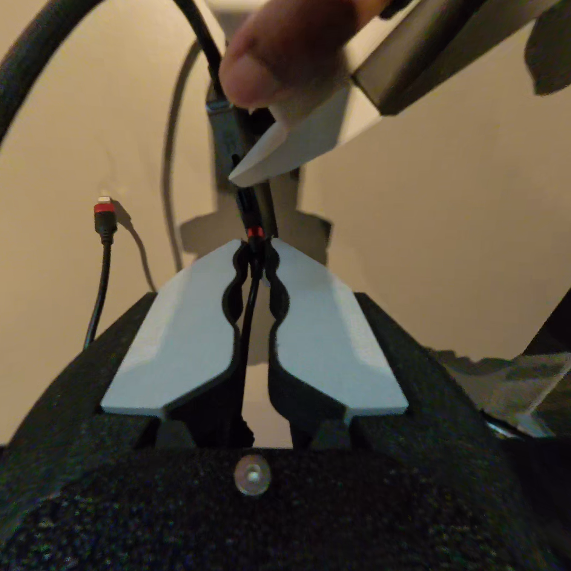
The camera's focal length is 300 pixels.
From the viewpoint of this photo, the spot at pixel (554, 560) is 23 centimetres away.
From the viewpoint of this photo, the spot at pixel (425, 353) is 8 centimetres away.
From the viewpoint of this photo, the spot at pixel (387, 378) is 7 centimetres away.
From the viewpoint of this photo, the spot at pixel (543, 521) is 26 centimetres away.
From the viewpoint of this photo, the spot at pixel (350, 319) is 9 centimetres away.
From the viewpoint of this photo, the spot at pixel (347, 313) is 9 centimetres away.
